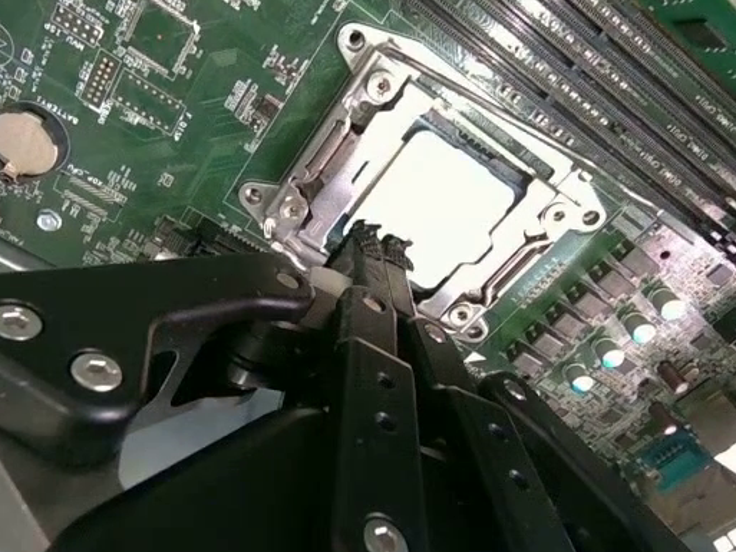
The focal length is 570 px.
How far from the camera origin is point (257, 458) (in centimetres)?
7.3

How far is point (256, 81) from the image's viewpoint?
6.46 inches

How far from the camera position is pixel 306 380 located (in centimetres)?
10.9

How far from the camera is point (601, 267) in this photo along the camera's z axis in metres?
0.198

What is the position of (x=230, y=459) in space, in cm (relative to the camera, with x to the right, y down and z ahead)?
(-1.8, 2.3, 7.1)

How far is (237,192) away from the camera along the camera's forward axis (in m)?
0.181

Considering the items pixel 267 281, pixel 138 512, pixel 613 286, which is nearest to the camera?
pixel 138 512

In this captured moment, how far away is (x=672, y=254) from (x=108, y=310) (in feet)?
0.607

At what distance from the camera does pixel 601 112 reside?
173 mm

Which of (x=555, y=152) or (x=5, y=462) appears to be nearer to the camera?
(x=5, y=462)

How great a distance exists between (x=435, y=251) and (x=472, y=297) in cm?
2.6

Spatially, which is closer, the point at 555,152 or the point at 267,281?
the point at 267,281

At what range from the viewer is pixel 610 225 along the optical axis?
19.2 cm

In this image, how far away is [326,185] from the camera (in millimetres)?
174

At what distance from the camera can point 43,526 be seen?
5.8 centimetres

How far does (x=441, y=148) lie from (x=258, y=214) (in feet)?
0.200

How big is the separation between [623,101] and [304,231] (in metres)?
0.100

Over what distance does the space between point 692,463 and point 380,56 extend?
0.203m

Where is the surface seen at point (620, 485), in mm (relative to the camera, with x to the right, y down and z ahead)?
(45, 37, 103)

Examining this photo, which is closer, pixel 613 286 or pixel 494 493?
pixel 494 493

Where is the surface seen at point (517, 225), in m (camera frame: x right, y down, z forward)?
(0.047, -0.016, 0.184)

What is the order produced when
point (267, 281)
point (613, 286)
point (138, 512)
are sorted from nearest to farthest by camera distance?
point (138, 512), point (267, 281), point (613, 286)

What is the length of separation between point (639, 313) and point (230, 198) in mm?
149
